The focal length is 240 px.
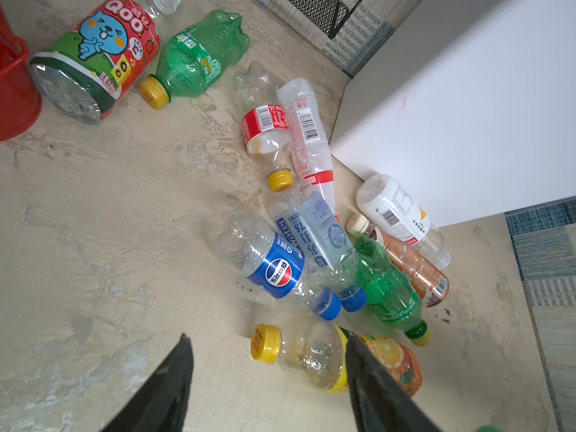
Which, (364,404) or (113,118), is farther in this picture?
(113,118)

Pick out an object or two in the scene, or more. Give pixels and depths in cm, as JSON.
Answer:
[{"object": "orange-labelled bottle", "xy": [314, 355], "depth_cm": 24.4}]

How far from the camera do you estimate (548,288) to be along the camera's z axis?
0.683 meters

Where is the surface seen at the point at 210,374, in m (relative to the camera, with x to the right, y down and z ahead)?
(-0.075, 0.140, 0.226)

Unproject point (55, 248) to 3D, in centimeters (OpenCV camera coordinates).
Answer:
(-19.6, 2.6, 19.0)

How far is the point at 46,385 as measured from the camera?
167mm

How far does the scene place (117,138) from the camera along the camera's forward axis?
0.240 m

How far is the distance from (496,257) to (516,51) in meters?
0.553

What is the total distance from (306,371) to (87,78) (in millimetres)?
314

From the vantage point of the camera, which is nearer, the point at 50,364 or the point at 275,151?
the point at 50,364

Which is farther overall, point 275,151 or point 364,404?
point 275,151

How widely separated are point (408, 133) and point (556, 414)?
70.0 cm

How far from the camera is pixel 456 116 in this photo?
30.1 centimetres

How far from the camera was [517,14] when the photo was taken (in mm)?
220

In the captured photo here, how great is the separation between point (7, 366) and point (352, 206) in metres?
0.410

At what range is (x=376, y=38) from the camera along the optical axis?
1.621ft

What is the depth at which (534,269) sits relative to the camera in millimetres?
717

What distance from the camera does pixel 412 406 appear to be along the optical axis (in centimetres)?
6.6
